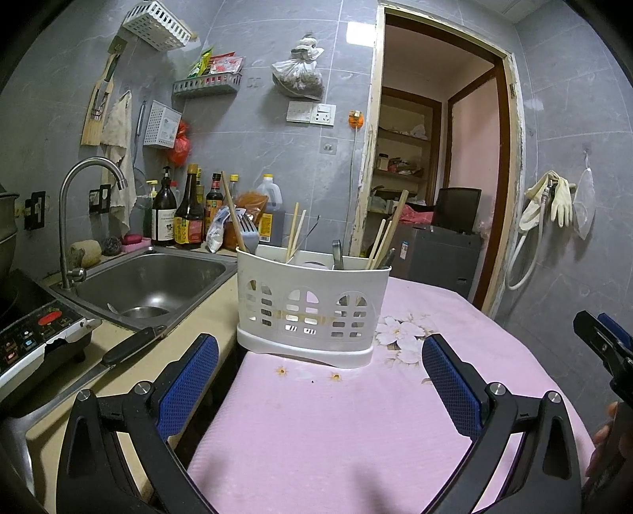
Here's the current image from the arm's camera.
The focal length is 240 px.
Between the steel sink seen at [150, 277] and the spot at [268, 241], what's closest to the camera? the steel sink seen at [150, 277]
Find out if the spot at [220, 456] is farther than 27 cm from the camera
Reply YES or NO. NO
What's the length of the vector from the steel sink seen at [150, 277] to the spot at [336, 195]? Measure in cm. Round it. approximately 68 cm
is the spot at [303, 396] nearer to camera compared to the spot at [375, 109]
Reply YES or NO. YES
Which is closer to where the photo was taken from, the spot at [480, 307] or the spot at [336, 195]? the spot at [336, 195]
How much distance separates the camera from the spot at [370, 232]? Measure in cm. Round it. approximately 216 cm
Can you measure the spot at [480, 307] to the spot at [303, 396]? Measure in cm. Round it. approximately 113 cm
